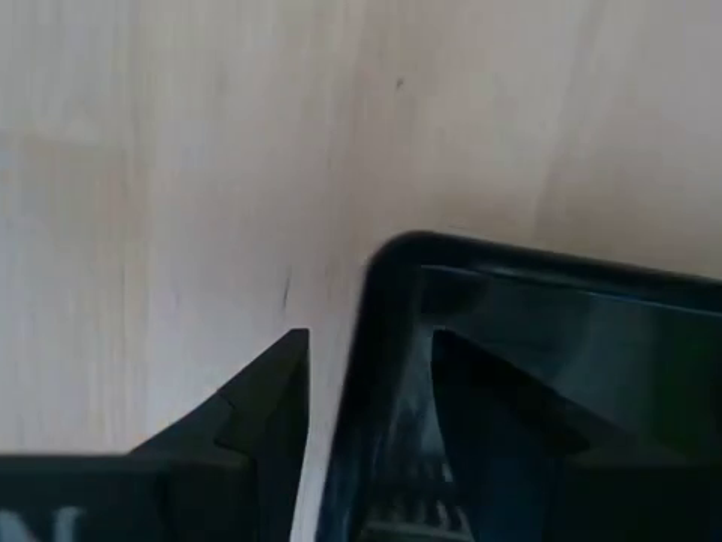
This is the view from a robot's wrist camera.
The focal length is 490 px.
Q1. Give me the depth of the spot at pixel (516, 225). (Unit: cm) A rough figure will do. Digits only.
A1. 12

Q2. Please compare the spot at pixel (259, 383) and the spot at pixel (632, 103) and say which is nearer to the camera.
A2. spot at pixel (259, 383)

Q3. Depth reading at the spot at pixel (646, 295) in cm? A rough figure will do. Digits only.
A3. 11

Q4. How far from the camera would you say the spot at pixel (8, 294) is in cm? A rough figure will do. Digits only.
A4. 13

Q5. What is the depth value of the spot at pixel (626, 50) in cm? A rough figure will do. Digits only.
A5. 11

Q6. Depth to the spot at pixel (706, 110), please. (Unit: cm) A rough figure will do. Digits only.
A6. 12

